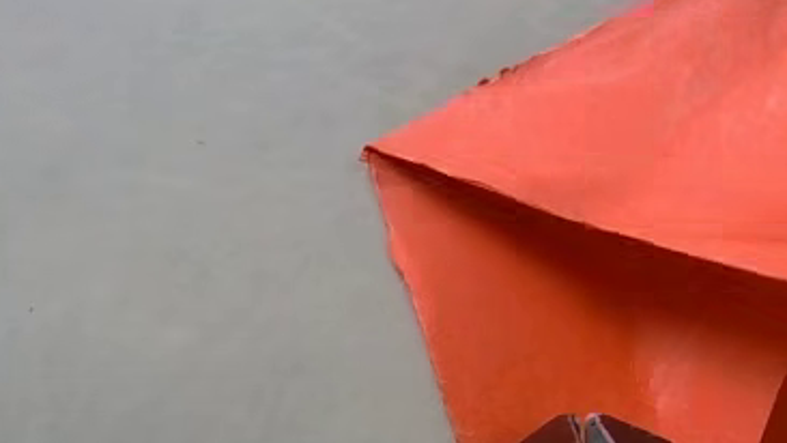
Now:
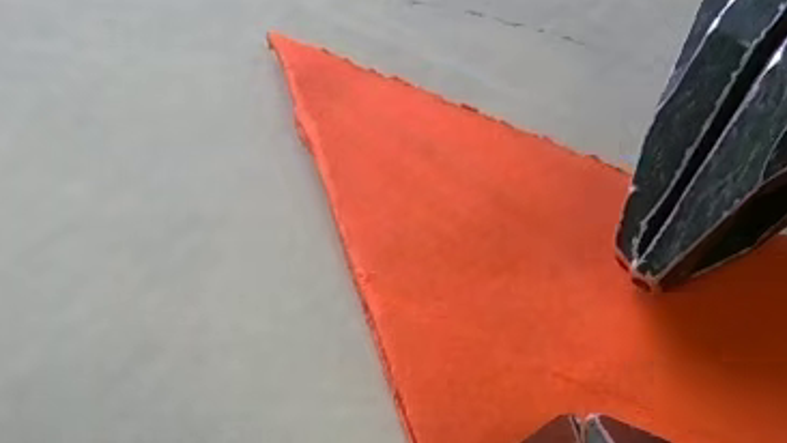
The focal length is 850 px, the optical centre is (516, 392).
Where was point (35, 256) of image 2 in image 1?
[141, 403]
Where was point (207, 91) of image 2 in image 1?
[296, 205]
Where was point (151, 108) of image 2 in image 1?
[242, 229]
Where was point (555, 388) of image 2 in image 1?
out of view
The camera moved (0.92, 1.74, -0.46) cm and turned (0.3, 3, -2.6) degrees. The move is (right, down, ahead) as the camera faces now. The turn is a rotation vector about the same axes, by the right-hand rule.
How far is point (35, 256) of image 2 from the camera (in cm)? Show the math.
In image 1: (141, 403)
Lens distortion: small
Without the rotation = (141, 403) rotated by (-0.3, -3, 2.6) degrees = (86, 389)
Disparity in y = 389 − 256 = 133 px
Pixels from centre = 389 − 392 = -3 px
Depth = (focal length × move down − pixels from centre × move ahead) ÷ disparity = (850 × 1.74 − (-3) × (-0.46)) ÷ 133 = (1479 − 1.38) ÷ 133 = 1477.62 ÷ 133 = 11.1 cm
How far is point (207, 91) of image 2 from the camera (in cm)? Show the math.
In image 1: (296, 205)
Lens distortion: small
Without the rotation = (296, 205) rotated by (-0.3, -3, 2.6) degrees = (257, 196)
Disparity in y = 196 − 91 = 105 px
Pixels from centre = 196 − 392 = -196 px
Depth = (focal length × move down − pixels from centre × move ahead) ÷ disparity = (850 × 1.74 − (-196) × (-0.46)) ÷ 105 = (1479 − 90.16) ÷ 105 = 1388.84 ÷ 105 = 13.2 cm
